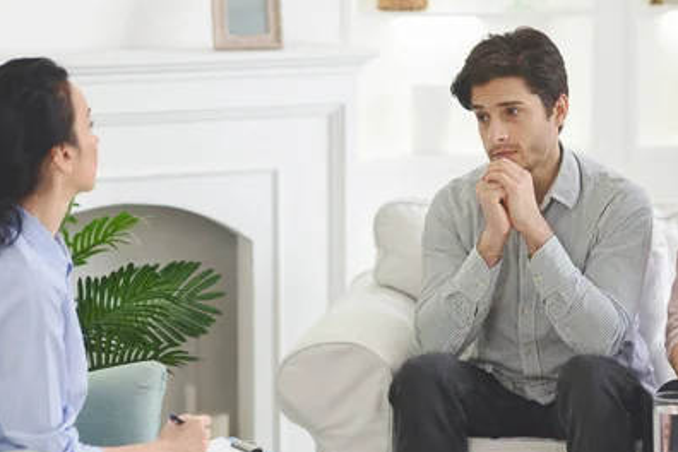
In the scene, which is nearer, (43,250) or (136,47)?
(43,250)

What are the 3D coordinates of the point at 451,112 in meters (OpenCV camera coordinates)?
(0.31, -0.32, 4.82)

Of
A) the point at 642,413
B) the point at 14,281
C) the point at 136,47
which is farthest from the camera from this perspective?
the point at 136,47

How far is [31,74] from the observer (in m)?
2.56

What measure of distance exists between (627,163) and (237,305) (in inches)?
49.7

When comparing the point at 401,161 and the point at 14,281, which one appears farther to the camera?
the point at 401,161

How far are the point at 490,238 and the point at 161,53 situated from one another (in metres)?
1.20

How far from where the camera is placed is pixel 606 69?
16.0 ft

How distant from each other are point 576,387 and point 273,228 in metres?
1.40

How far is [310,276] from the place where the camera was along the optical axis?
435 centimetres

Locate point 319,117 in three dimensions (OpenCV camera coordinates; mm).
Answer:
(-49, -272, 4300)

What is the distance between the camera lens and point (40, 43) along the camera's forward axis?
4131 millimetres

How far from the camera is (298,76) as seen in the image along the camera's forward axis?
13.9 ft

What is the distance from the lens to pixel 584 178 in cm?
334

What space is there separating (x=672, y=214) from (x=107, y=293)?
1.24 metres

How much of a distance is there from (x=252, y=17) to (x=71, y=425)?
1936 mm

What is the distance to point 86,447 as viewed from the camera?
253 cm

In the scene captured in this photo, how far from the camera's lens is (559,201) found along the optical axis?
3.32 meters

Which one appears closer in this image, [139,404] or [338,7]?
[139,404]

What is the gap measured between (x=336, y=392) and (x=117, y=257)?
1181 millimetres

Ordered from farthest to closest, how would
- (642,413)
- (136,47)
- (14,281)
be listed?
1. (136,47)
2. (642,413)
3. (14,281)

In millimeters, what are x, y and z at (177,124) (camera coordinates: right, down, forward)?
(-387, -243, 4123)

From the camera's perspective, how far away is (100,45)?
420cm
